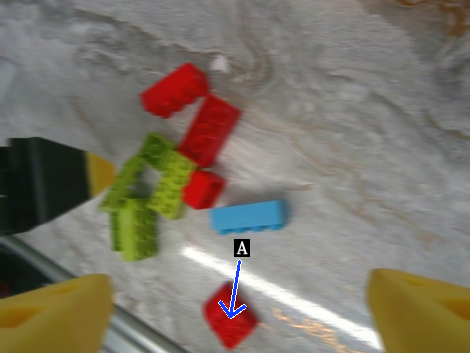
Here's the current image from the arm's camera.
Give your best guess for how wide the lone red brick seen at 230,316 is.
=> 1.5 inches
